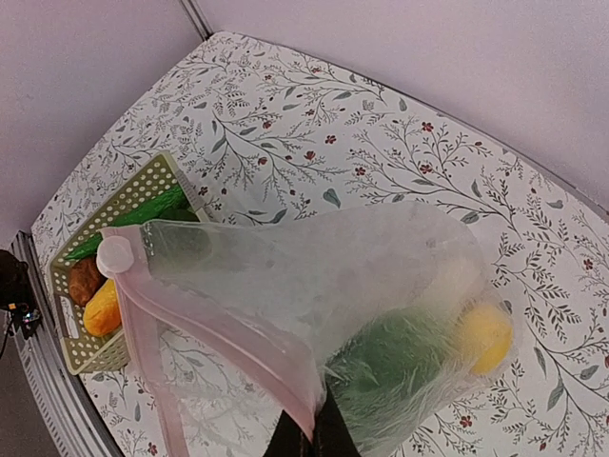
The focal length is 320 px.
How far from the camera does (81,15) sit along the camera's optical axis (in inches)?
19.23

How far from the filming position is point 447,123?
434 mm

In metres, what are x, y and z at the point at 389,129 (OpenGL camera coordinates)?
(0.123, 0.142, -0.453)

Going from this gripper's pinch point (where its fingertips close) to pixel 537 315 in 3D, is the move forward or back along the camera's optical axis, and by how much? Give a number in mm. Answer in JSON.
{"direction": "forward", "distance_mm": 208}

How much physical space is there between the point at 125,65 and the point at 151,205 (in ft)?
1.494

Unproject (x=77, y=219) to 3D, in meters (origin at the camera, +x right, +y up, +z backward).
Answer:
(-0.476, 0.015, -0.562)

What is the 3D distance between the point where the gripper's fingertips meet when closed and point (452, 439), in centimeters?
29.9

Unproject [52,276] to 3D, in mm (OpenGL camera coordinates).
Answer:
(-409, -81, -409)

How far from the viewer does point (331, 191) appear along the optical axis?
43.4 centimetres

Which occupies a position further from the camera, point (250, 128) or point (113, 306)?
point (250, 128)

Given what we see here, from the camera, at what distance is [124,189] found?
0.439 m

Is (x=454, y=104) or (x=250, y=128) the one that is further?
(x=250, y=128)

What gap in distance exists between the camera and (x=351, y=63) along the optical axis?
0.522m

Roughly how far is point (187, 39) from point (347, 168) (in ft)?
2.086

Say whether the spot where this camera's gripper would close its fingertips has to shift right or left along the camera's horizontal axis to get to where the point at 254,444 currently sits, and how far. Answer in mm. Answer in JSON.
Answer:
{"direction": "left", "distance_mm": 59}

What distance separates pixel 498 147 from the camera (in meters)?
0.398

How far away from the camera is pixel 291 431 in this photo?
0.214 feet

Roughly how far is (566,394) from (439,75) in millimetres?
451

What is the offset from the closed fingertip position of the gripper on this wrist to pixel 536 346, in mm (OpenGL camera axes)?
(261, -84, -195)

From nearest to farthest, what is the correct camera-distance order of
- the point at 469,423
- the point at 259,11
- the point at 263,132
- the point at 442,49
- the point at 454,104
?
the point at 469,423, the point at 442,49, the point at 454,104, the point at 263,132, the point at 259,11

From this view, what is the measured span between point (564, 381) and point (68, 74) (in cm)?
103.1

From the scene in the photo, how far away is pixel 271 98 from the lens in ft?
1.782

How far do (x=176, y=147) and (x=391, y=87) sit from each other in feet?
1.310

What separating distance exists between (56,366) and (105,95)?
61.9cm

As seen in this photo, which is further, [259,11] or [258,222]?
[259,11]

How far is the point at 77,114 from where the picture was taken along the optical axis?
619 mm

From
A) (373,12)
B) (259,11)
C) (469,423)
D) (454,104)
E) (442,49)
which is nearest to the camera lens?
(469,423)
